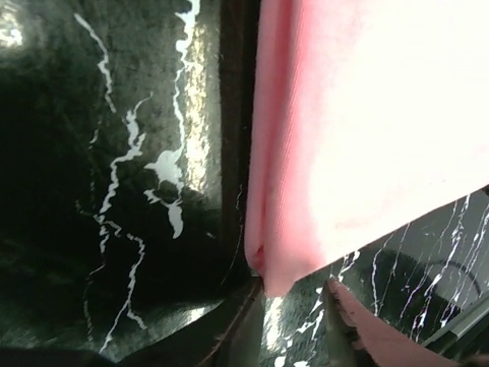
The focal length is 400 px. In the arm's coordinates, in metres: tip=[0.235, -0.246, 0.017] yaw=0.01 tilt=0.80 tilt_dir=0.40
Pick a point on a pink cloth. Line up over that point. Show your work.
Pink cloth: pixel (399, 99)
Going straight down, the gripper lands at: (289, 290)
Gap right in the picture ≈ 0.055 m
Gap up in the picture ≈ 0.061 m
Picture right, in the arm's axes = (cos(yaw), sin(yaw)) = (cos(0.01), sin(0.01)) = (1.000, 0.010)
Picture up, in the arm's axes = (-sin(yaw), cos(yaw)) = (-0.010, 1.000)
Move = gap right * picture right + gap up * picture up = 0.055 * (1.000, 0.010) + 0.061 * (-0.010, 1.000) = (0.054, 0.062) m
New position = tip + move = (0.235, -0.246) + (0.054, 0.062) = (0.289, -0.184) m
Length of the move = sqrt(0.054^2 + 0.062^2) = 0.082 m
Lined up before moving (within 0.02 m)? 0.082 >= 0.02, so no
